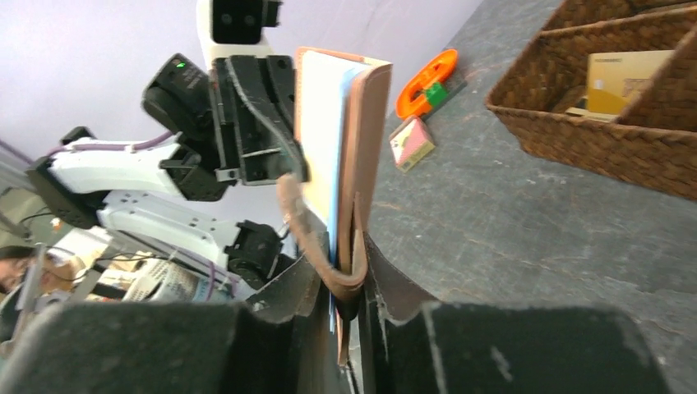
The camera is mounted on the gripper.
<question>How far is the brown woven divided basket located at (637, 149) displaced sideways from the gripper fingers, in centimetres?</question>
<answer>Lining my fingers up with the brown woven divided basket located at (637, 149) takes a sideways move of 19.1 centimetres to the right.</answer>
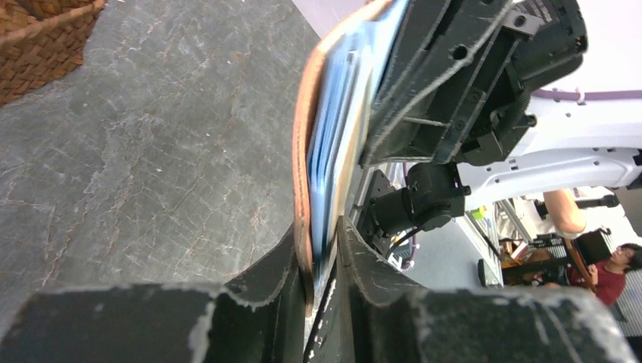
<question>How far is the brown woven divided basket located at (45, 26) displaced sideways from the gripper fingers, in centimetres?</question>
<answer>Lining my fingers up with the brown woven divided basket located at (45, 26) takes a sideways move of 16.1 centimetres to the left.</answer>
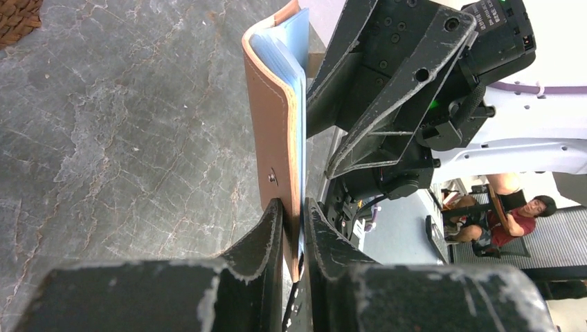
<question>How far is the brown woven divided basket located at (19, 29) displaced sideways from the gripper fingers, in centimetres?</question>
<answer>Lining my fingers up with the brown woven divided basket located at (19, 29) takes a sideways move of 17.8 centimetres to the left.</answer>
